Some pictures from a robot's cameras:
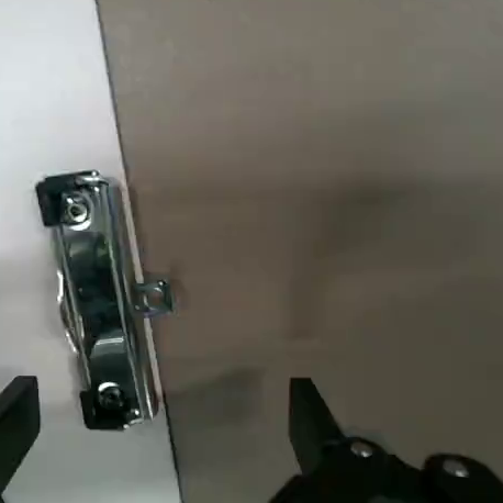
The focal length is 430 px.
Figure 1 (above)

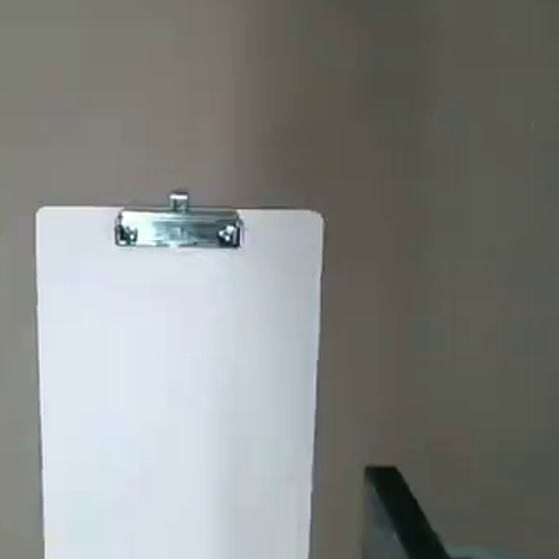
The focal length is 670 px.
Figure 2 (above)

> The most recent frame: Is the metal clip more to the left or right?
left
